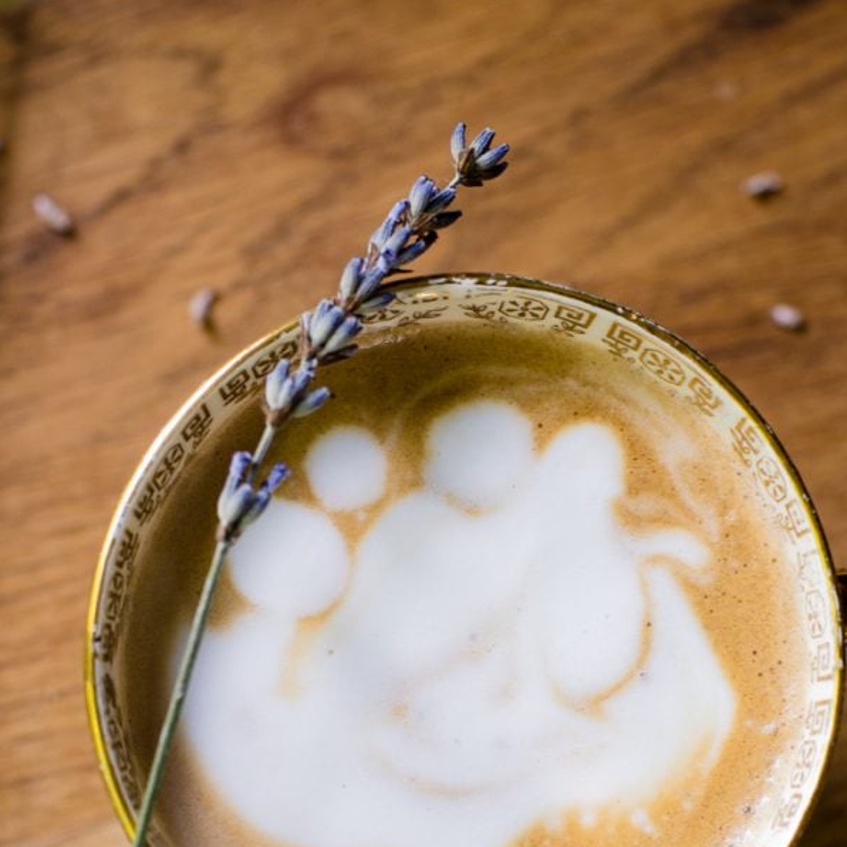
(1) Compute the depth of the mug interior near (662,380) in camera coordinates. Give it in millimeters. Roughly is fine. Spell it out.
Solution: two hundred fifty-nine millimetres
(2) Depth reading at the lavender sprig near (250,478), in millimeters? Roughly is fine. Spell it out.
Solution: two hundred thirty-six millimetres
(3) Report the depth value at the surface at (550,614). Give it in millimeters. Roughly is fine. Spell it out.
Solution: two hundred fifty-nine millimetres
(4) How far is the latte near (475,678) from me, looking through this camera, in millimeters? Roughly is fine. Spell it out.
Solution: two hundred fifty-eight millimetres
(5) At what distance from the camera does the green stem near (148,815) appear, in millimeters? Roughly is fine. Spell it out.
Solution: two hundred thirty-five millimetres
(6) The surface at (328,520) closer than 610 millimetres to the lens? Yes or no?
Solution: yes
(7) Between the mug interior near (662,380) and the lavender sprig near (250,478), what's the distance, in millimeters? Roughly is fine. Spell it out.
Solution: fifty-five millimetres
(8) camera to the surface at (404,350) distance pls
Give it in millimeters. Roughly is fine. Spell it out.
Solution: two hundred sixty-one millimetres
